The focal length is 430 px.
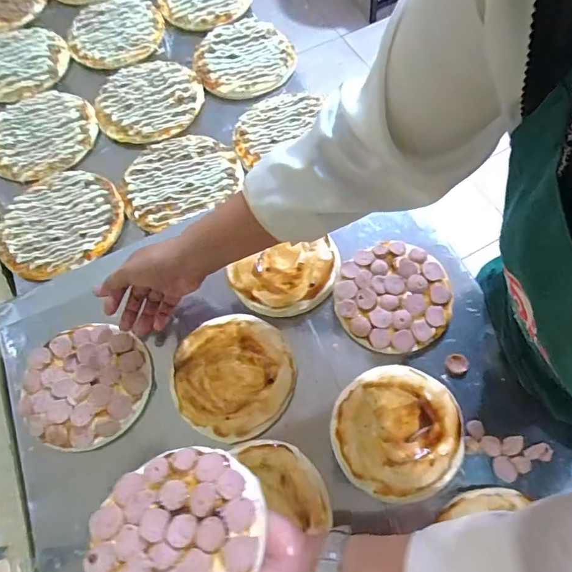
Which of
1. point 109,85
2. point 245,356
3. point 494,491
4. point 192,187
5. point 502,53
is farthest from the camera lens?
point 109,85

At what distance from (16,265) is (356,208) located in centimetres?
59.1

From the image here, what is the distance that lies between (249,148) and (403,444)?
1.827 feet

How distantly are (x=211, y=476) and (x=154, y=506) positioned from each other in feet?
0.182

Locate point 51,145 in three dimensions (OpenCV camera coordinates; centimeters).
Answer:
(-43.4, -26.3, 84.7)

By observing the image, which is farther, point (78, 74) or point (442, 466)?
point (78, 74)

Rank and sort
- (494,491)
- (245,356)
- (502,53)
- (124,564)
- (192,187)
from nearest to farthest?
1. (502,53)
2. (124,564)
3. (494,491)
4. (245,356)
5. (192,187)

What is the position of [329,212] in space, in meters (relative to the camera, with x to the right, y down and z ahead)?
(0.044, -0.072, 0.417)

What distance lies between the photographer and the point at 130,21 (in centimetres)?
98.8

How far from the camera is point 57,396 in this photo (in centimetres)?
53.6

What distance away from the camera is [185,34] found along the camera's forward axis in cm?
97.2

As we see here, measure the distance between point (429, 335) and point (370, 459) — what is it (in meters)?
0.167

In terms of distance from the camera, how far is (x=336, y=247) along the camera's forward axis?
0.592 metres

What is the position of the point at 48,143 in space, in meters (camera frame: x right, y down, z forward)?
(-0.440, -0.266, 0.848)

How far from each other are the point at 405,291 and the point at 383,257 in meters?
0.057

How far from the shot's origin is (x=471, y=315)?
54.2cm

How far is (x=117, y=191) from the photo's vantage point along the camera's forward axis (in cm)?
77.2

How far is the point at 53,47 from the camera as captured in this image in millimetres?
970

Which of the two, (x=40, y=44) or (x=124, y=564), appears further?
(x=40, y=44)

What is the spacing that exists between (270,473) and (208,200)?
455mm

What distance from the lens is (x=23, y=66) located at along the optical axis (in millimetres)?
948

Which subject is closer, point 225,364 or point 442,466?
point 442,466

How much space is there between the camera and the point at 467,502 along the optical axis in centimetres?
43.8
